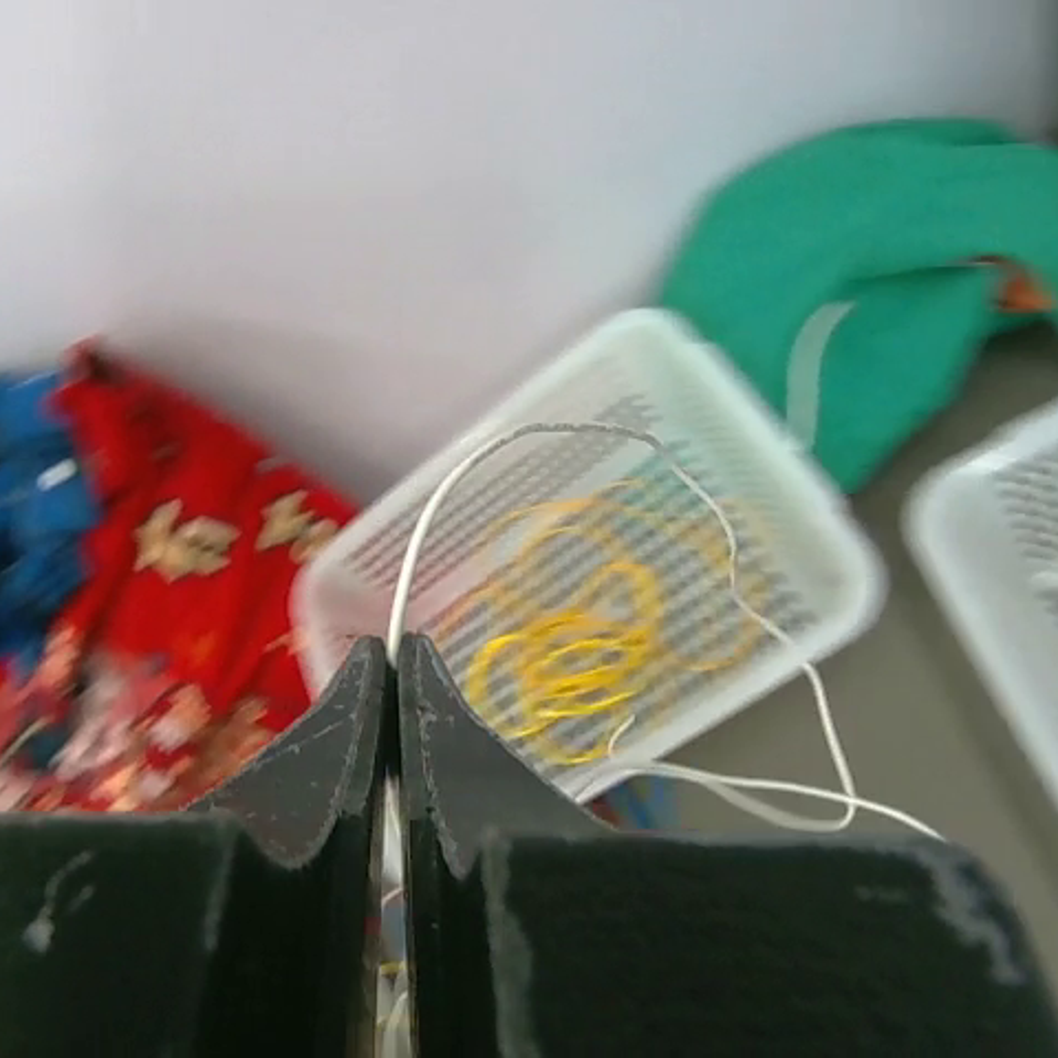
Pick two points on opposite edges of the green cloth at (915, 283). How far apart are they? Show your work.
Actual size ≈ 17.2 cm
Edges: (837, 130), (962, 375)
Size in pixels = √((962 − 837)² + (375 − 130)²) = 275 px
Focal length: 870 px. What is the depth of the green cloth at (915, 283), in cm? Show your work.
Distance = focal length × actual size / size in pixels = 870 × 17.2 / 275 = 54.4 cm
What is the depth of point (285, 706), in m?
0.689
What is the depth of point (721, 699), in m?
0.470
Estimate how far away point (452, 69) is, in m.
0.535
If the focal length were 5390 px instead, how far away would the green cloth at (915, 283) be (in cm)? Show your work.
Distance = focal length × actual size / size in pixels = 5390 × 17.2 / 275 = 337.1 cm
